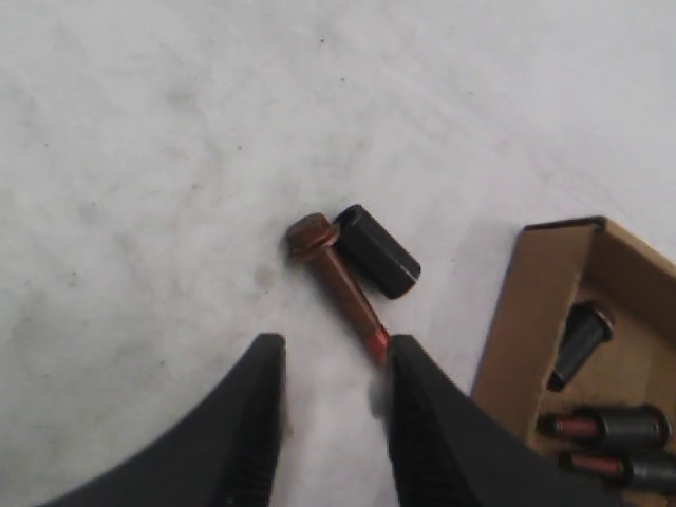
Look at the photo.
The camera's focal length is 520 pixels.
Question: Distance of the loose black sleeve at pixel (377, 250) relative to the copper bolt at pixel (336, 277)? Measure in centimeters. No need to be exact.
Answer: roughly 2 cm

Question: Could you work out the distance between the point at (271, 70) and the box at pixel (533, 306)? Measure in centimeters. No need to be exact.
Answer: approx 14 cm

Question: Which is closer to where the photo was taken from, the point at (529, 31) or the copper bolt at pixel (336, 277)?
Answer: The copper bolt at pixel (336, 277), it seems.

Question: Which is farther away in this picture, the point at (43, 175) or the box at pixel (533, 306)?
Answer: My answer is the box at pixel (533, 306).

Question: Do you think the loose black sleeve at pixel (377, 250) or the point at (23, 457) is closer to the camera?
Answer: Going with the point at (23, 457).

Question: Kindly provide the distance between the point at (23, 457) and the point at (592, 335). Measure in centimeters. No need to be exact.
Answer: About 21 cm apart.

